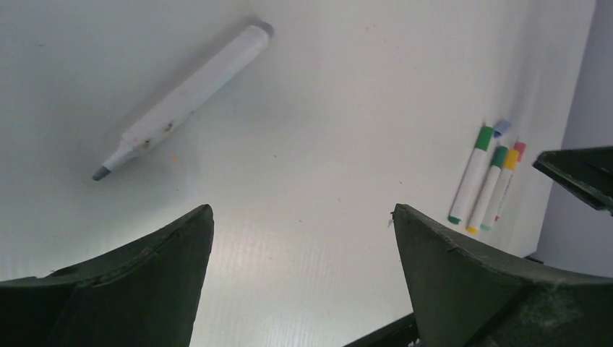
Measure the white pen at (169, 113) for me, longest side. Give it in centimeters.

Approx. 12 centimeters

